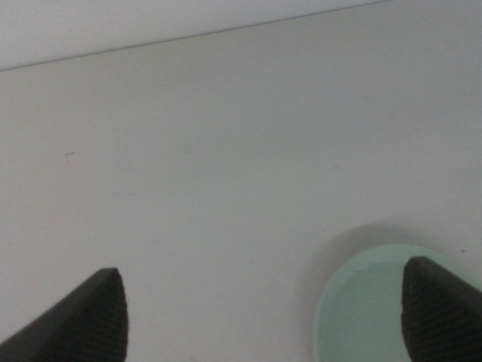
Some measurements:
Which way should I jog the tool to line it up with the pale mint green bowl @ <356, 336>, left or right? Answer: right
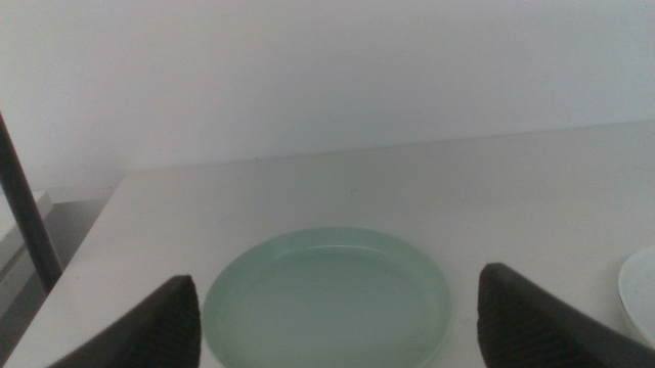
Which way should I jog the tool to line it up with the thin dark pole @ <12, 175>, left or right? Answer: left
